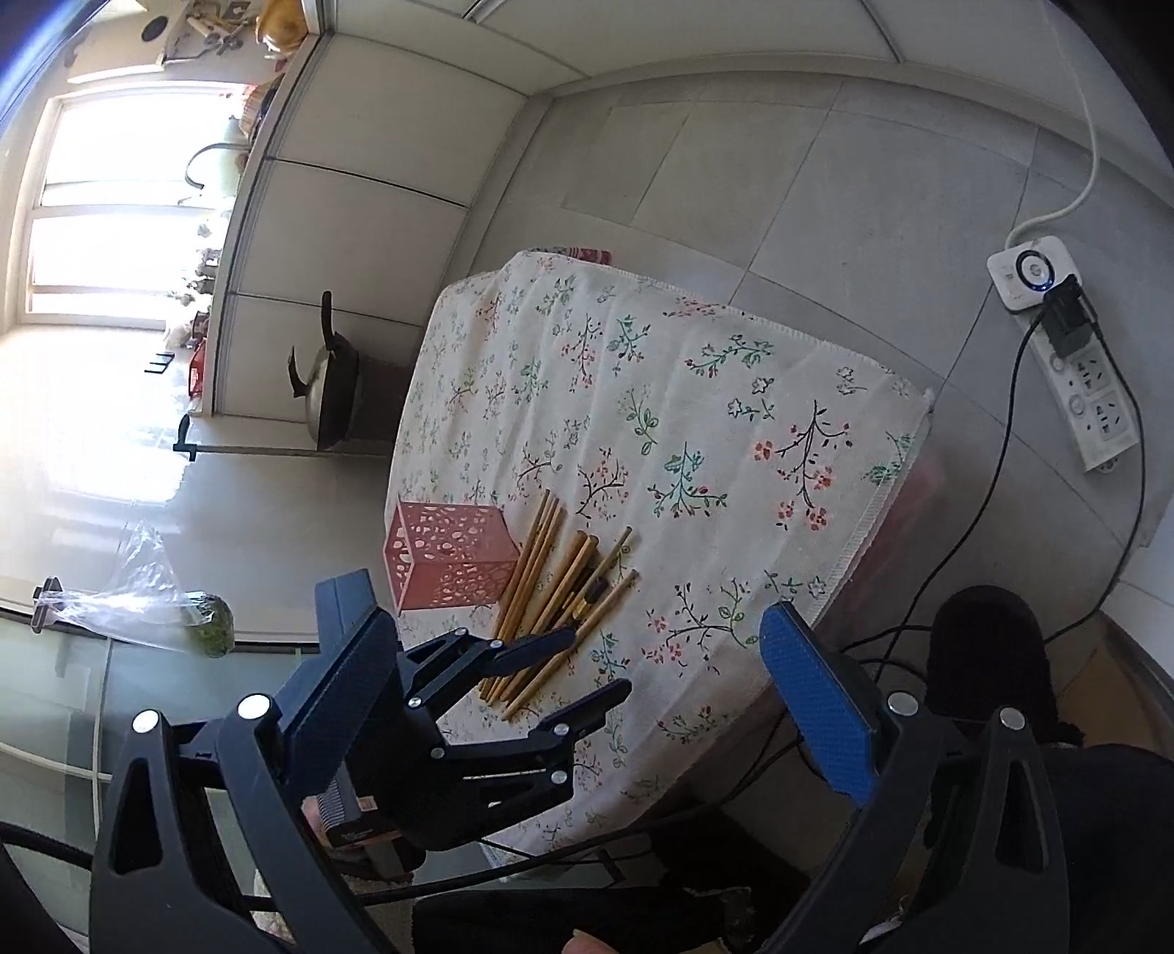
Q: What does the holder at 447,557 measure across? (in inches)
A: 3.7 in or so.
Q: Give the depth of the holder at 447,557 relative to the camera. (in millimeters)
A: Roughly 349 mm.
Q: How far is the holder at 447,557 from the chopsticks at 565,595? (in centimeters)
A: Estimated: 10.1 cm.
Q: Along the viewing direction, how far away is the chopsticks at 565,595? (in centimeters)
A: Looks like 32.6 cm.
